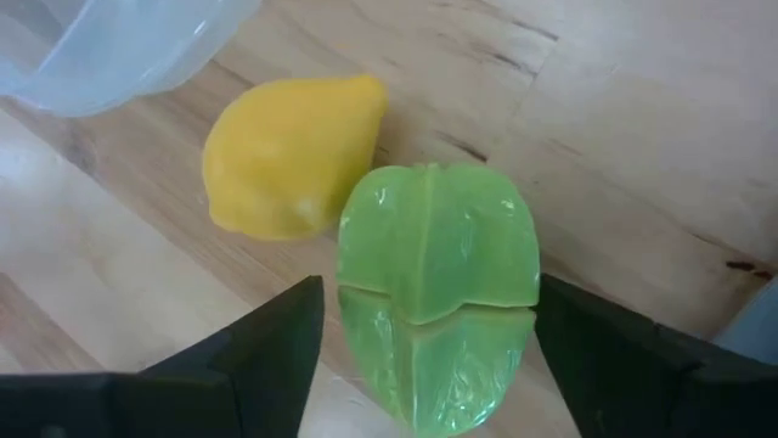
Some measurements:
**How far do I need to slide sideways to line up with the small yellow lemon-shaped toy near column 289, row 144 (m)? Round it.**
The left/right displacement of the small yellow lemon-shaped toy near column 289, row 144 relative to the tool tip is 0.04 m left.

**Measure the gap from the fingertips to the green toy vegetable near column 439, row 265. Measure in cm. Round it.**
From the end effector fingertips to the green toy vegetable near column 439, row 265 it is 3 cm.

